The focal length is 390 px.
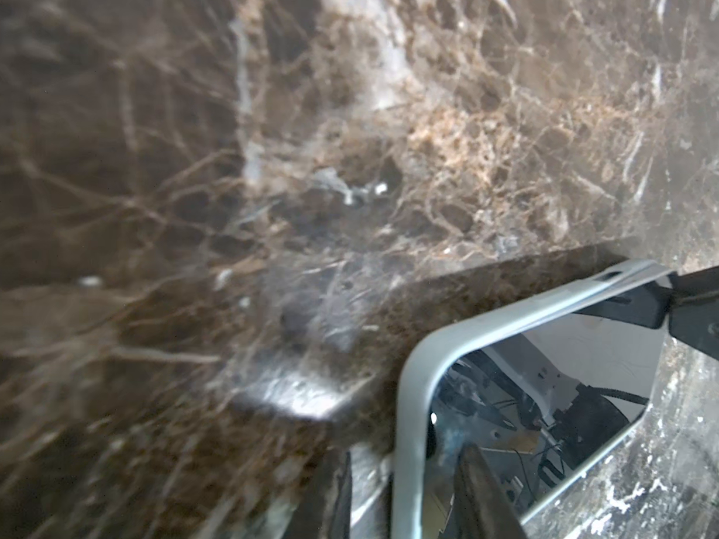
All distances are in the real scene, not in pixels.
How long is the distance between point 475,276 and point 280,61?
0.076m

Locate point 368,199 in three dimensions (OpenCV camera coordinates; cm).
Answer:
(0.3, -1.6, 9.4)

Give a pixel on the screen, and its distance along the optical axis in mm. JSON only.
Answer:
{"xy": [574, 369], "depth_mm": 130}

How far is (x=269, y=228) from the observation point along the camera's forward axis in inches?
3.28

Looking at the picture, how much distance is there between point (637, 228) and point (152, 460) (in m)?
0.196

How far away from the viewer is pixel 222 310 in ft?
0.267

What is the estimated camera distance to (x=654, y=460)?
223mm

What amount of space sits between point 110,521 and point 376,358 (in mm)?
58

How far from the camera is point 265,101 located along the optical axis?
0.257 ft

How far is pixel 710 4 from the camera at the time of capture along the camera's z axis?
0.576 feet

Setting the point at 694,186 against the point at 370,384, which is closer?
the point at 370,384

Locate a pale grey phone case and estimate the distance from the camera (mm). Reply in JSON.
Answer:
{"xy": [407, 411], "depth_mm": 96}

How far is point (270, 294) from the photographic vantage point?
86 mm

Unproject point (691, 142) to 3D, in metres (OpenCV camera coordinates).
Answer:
(0.176, -0.063, 0.187)

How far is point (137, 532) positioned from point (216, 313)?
40mm

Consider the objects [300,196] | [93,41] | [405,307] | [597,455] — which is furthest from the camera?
[597,455]

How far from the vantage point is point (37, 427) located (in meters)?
0.070

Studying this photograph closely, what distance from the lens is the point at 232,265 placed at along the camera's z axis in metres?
0.081

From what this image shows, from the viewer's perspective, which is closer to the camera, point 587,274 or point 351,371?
point 351,371
